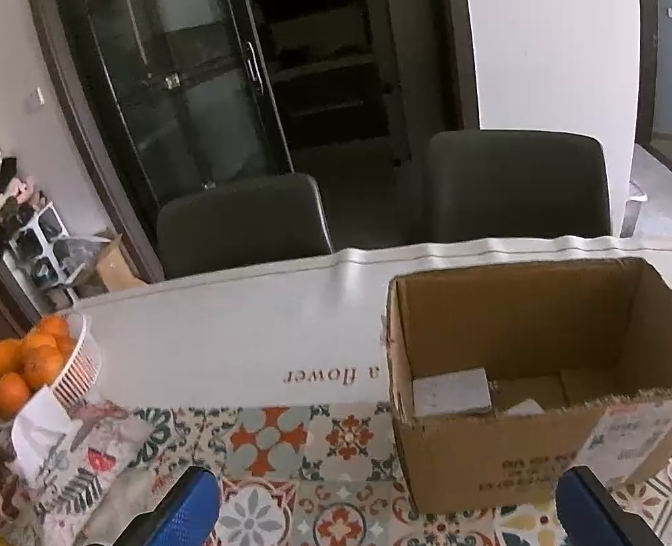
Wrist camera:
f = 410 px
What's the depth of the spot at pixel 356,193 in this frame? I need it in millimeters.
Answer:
2602 mm
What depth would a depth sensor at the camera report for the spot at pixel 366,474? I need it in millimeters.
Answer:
360 mm
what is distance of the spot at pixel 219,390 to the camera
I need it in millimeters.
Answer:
500 mm
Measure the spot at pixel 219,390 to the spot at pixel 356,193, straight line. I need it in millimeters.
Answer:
2220 mm
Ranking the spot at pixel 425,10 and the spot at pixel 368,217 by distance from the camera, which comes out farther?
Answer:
the spot at pixel 368,217
